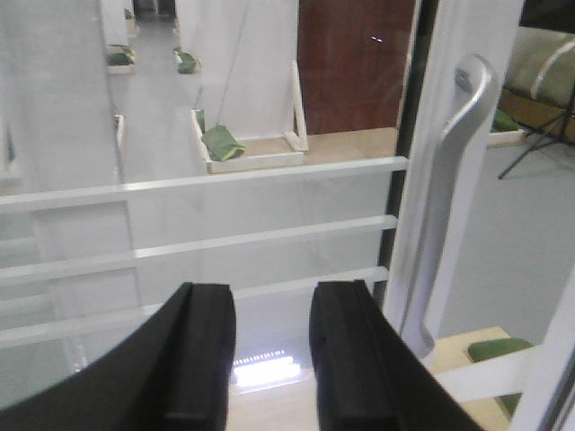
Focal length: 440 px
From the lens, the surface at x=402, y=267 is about 46.5 cm away.
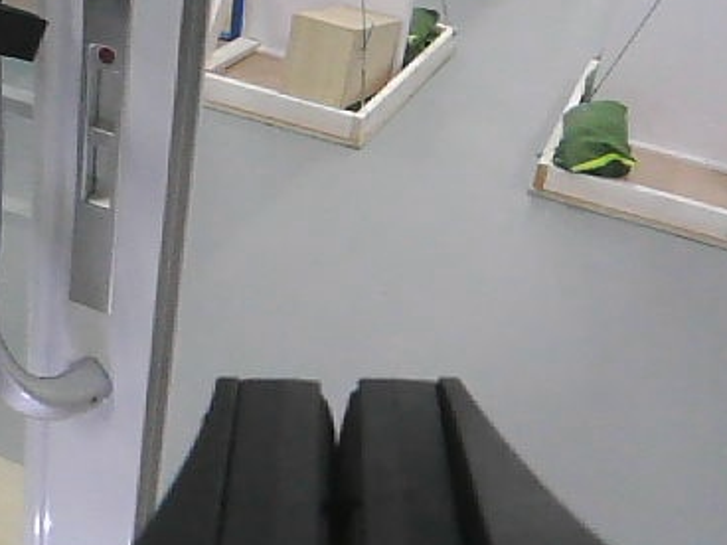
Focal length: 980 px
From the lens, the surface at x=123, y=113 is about 48.2 cm away.
